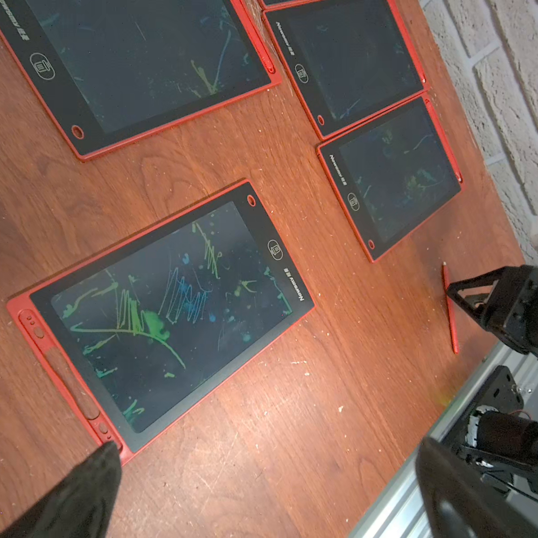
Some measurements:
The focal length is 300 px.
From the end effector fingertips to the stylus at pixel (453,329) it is 391 mm.
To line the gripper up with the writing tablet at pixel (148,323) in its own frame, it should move 104 mm left and 60 mm down.
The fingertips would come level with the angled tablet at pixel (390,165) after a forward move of 339 mm.
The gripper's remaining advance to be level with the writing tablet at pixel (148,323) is 149 mm.
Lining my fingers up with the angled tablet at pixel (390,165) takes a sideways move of 150 mm right.
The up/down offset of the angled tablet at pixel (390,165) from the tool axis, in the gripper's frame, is 34 mm up.
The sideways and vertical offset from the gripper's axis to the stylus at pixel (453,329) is 242 mm right and 152 mm down.
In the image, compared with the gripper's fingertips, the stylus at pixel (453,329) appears higher.
